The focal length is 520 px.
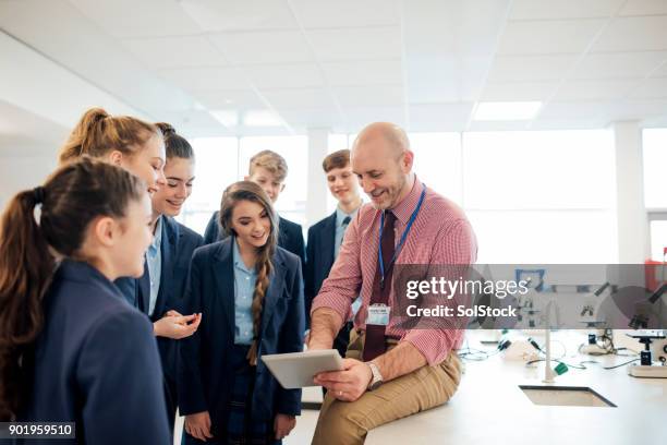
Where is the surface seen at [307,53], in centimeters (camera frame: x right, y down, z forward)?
(-22, -142, 437)

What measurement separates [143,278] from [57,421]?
0.77 meters

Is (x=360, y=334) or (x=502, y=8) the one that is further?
(x=502, y=8)

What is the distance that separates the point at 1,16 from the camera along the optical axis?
153 inches

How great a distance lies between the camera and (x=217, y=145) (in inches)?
306

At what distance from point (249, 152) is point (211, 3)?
416 cm

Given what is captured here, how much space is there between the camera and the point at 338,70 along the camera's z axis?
4.74m

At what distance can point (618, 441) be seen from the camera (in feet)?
4.58

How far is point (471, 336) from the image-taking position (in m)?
3.91

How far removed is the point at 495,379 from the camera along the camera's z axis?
87.6 inches

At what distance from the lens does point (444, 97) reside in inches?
229

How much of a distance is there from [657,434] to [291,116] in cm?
540

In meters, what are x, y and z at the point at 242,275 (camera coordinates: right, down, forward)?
(-0.35, 0.21, 2.01)

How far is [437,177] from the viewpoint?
23.8ft

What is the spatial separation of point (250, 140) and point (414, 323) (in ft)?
20.7

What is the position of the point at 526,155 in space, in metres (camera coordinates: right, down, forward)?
(2.64, -0.91, 7.06)

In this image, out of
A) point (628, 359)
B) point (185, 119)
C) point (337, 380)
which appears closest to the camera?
point (337, 380)

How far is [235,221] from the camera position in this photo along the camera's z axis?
2043 mm

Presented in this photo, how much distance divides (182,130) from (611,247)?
6.01m

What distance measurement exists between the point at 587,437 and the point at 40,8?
13.7 ft

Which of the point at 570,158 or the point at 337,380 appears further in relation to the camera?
the point at 570,158

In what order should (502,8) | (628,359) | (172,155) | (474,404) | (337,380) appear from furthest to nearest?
(502,8) → (628,359) → (172,155) → (474,404) → (337,380)

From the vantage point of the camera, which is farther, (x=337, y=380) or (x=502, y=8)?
(x=502, y=8)
